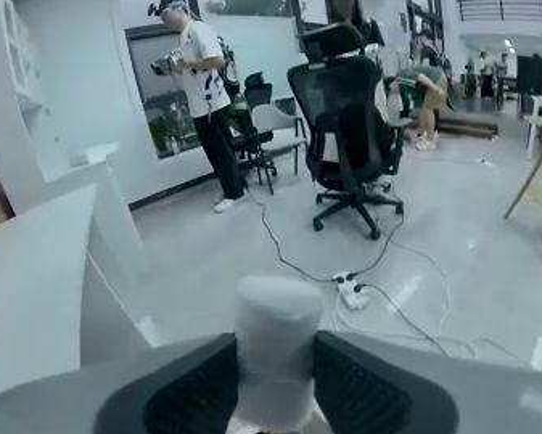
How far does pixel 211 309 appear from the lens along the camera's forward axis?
1130mm

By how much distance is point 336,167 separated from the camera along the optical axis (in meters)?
1.33

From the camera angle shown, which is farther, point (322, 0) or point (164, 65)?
point (322, 0)

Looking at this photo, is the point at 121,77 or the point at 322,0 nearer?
the point at 121,77

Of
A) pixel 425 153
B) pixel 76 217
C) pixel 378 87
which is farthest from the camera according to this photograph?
pixel 425 153

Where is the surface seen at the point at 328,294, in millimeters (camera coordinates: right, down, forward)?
(274, 370, 1108)

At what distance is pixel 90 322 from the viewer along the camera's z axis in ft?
1.73

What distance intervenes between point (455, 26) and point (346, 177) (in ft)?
21.34

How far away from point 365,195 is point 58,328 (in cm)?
170.4

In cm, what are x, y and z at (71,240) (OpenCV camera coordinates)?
(-39.4, 4.9, 39.9)

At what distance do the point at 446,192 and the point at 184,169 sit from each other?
270.4 cm

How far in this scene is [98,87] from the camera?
187.3cm

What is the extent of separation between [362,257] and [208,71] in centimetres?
158.4

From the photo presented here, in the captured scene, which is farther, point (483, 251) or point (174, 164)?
point (174, 164)

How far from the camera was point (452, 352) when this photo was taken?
2.382 ft

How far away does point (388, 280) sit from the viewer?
3.669 ft

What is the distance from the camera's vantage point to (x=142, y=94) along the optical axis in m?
2.36

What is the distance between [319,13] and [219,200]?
3637mm

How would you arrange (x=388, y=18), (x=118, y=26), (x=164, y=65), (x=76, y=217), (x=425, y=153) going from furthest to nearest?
(x=388, y=18) > (x=425, y=153) > (x=118, y=26) > (x=164, y=65) > (x=76, y=217)

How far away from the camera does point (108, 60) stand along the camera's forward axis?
1837 millimetres

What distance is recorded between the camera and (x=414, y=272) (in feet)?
3.71

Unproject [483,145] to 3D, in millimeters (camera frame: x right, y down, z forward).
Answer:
(3044, -1006, 2754)

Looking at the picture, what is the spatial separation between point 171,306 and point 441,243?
1.56 metres
